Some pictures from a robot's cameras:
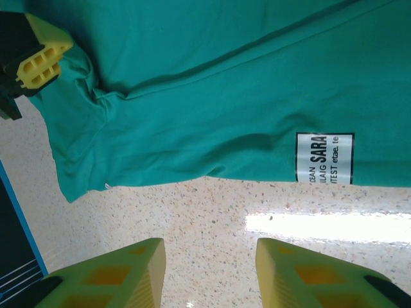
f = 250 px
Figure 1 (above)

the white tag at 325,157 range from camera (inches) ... 7
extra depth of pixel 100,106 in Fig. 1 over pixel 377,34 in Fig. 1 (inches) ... 5
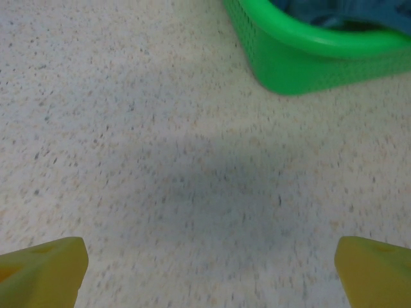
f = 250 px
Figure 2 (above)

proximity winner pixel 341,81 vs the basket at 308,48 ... basket at 308,48
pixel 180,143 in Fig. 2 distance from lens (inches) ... 9
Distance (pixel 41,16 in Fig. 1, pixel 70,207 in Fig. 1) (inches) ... 11
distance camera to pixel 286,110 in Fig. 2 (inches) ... 9
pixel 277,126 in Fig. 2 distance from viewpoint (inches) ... 9
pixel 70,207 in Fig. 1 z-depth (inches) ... 17
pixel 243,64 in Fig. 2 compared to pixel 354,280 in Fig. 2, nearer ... pixel 354,280 in Fig. 2
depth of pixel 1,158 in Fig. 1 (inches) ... 22
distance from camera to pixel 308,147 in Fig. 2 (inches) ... 9
